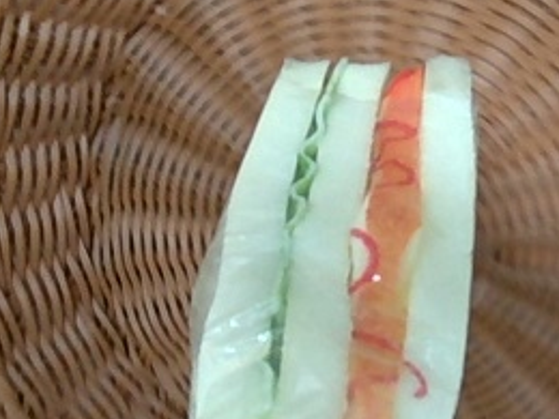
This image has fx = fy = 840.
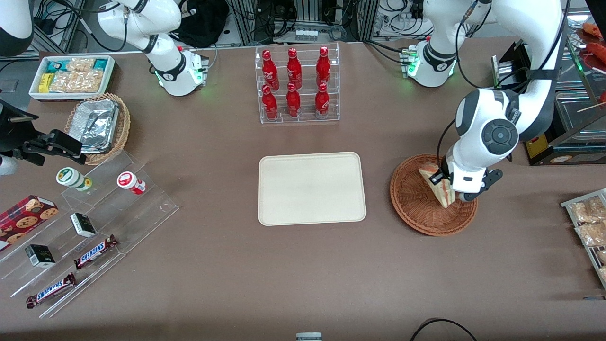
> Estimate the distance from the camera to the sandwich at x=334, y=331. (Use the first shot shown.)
That's 14.3 cm.
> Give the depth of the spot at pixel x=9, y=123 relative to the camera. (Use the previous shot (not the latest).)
I'd estimate 28.8 cm.
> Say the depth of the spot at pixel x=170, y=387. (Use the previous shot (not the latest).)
32.3 cm from the camera.
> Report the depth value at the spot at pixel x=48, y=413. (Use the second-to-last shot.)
Around 30.1 cm.
